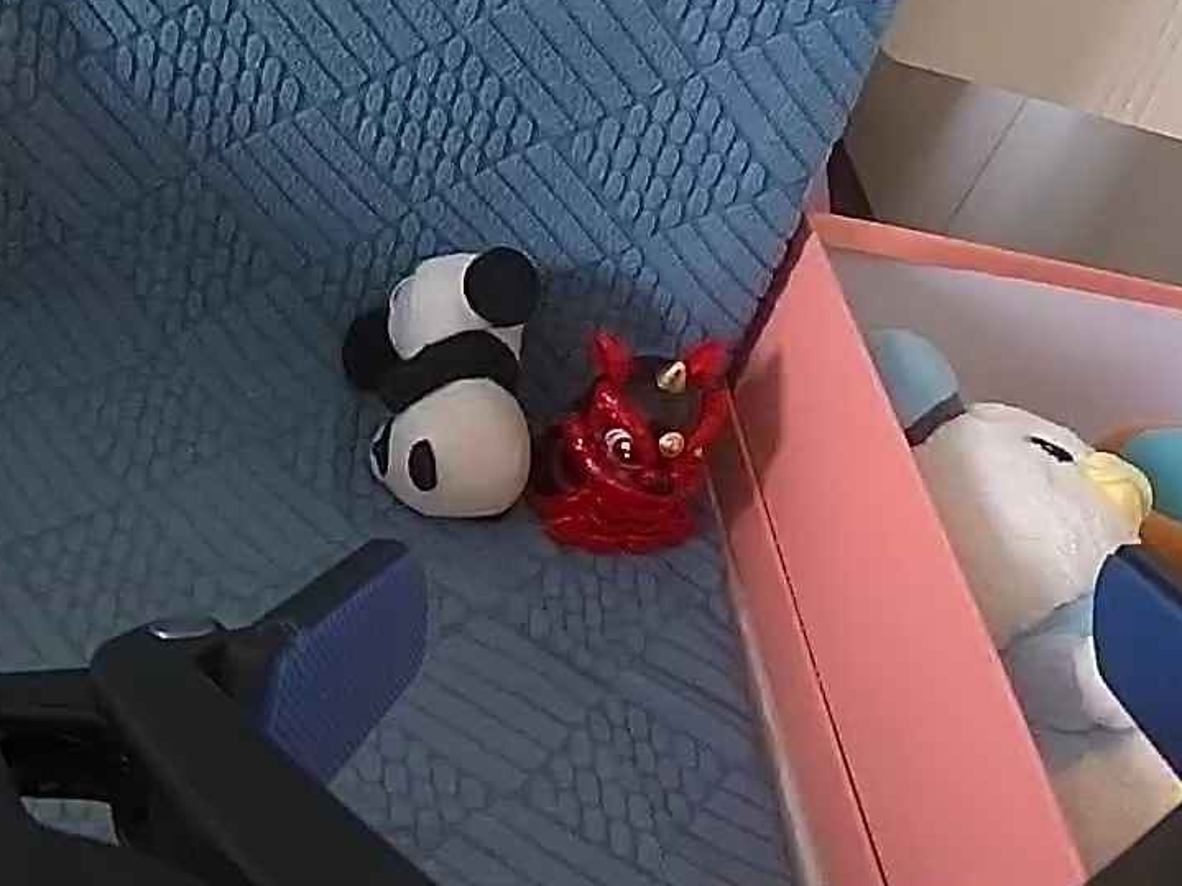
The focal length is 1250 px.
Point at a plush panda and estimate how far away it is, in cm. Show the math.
Position in the image: (431, 350)
Edges: (430, 514), (445, 255)
Size in pixels = sqrt((445 - 430)^2 + (514 - 255)^2) = 259 px
Physical size: about 10.7 cm
Distance = focal length * physical size / size in pixels = 1250 * 10.7 / 259 = 51.6 cm
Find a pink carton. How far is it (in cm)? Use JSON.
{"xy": [914, 789], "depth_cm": 39.0}
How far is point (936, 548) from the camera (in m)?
0.41
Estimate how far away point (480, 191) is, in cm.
50.5
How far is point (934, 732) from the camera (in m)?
0.39
